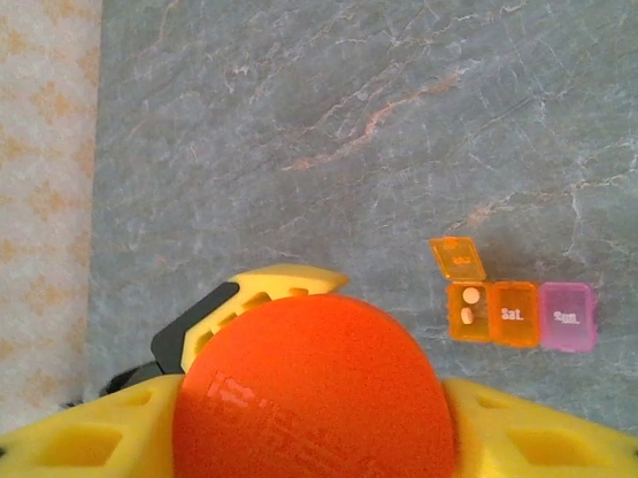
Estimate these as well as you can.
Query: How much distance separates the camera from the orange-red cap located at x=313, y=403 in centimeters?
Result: 7.7 cm.
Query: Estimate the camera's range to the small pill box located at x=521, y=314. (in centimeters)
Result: Estimated at 27.8 cm.
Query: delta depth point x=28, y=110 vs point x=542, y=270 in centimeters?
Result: Just about 33.4 cm.
